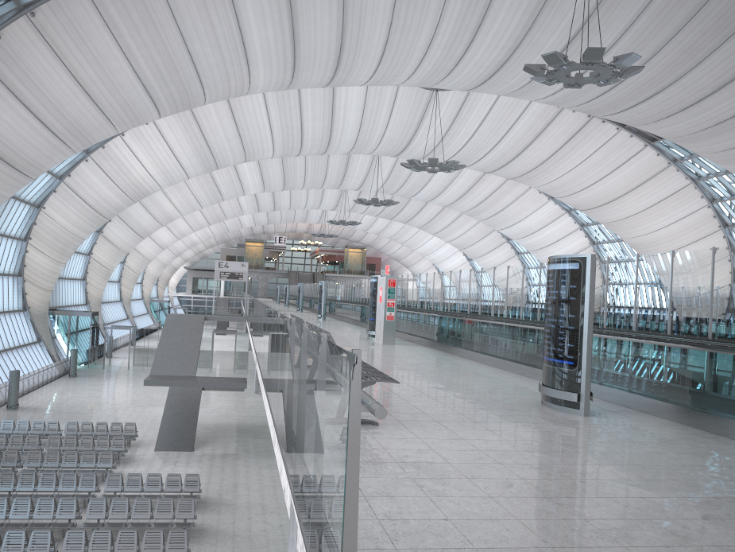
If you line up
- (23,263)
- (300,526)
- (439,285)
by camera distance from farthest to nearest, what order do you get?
1. (23,263)
2. (439,285)
3. (300,526)

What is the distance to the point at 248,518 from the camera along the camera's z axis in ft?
63.0

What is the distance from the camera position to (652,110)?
3499cm

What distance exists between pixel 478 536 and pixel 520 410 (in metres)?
4.78

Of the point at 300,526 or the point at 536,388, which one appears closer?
the point at 300,526

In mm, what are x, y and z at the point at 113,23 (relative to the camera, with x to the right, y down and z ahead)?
(-9061, -8986, 25081)

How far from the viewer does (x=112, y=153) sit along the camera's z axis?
4285 cm

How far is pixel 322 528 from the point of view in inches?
116

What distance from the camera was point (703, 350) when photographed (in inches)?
309

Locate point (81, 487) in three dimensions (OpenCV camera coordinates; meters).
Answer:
(-8.13, 5.99, 19.83)

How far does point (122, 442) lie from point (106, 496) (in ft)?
19.2

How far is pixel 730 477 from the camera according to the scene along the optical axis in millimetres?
5482

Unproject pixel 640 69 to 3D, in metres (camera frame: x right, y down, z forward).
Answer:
(9.23, -6.97, 24.05)

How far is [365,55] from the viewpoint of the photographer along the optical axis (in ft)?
100

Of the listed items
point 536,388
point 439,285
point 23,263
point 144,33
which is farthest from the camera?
point 23,263

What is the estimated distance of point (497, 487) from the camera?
15.7 feet

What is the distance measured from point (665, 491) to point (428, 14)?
1033 inches

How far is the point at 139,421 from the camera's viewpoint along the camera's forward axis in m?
32.1

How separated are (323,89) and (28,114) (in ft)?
65.8

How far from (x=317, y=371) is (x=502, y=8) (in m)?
27.8

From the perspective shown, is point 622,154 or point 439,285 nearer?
point 439,285

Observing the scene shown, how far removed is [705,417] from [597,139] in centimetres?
4281

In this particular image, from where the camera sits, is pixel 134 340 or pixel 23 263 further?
pixel 134 340
